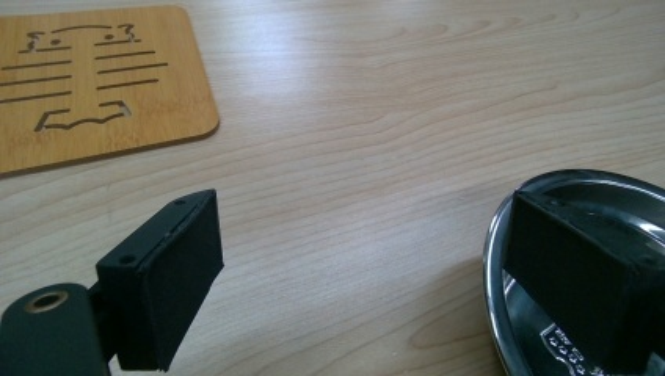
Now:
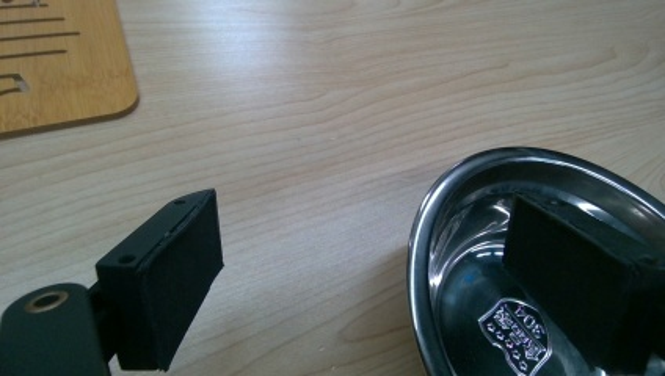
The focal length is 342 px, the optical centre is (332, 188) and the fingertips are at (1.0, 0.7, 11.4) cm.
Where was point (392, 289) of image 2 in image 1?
[456, 300]
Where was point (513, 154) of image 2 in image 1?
[575, 176]
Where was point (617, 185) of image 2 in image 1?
out of view
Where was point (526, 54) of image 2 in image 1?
[573, 75]
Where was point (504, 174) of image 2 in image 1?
[565, 195]
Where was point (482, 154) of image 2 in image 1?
[544, 176]
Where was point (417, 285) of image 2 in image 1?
[494, 294]
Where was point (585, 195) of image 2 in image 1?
[647, 215]
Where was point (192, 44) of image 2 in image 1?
[261, 71]
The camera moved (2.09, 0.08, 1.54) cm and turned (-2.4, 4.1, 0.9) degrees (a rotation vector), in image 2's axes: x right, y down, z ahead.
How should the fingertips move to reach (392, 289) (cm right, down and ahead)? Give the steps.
Match in image 1: (456, 300)
Lens distortion: small
Corrected for the turn = (456, 300) rotated by (2.4, -4.1, -0.9) degrees = (429, 280)
Shift in x = 429 - 392 = 37 px
Pixels from centre = 429 - 332 = 97 px
Depth = (focal length · move right - pixels from centre · move ahead) / shift = (342 · 2.09 - 97 · 1.54) / 37 = (714.78 - 149.38) / 37 = 565.4 / 37 = 15.3 cm
Right of the camera = (x - centre x) · depth / focal length = (392 - 332) · 15.3 / 342 = 2.7 cm
Down from the camera = (y - centre y) · depth / focal length = (289 - 188) · 15.3 / 342 = 4.5 cm
Offset = (right, down, depth) - fingertips = (2.7, 4.5, 15.3) - (1.0, 0.7, 11.4) = (1.7, 3.8, 3.9) cm
Would the fingertips close on that exact spot? no
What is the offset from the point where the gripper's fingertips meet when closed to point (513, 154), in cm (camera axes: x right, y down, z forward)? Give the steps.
Match in image 1: (575, 176)
Lens distortion: small
Corrected for the turn = (575, 176) rotated by (2.4, -4.1, -0.9) degrees = (540, 159)
Shift in x = 540 - 513 = 27 px
Pixels from centre = 540 - 332 = 208 px
Depth = (focal length · move right - pixels from centre · move ahead) / shift = (342 · 2.09 - 208 · 1.54) / 27 = (714.78 - 320.32) / 27 = 394.46 / 27 = 14.6 cm
Right of the camera = (x - centre x) · depth / focal length = (513 - 332) · 14.6 / 342 = 7.7 cm
Down from the camera = (y - centre y) · depth / focal length = (154 - 188) · 14.6 / 342 = -1.5 cm
Offset = (right, down, depth) - fingertips = (7.7, -1.5, 14.6) - (1.0, 0.7, 11.4) = (6.7, -2.2, 3.2) cm
Would the fingertips close on that exact spot? no
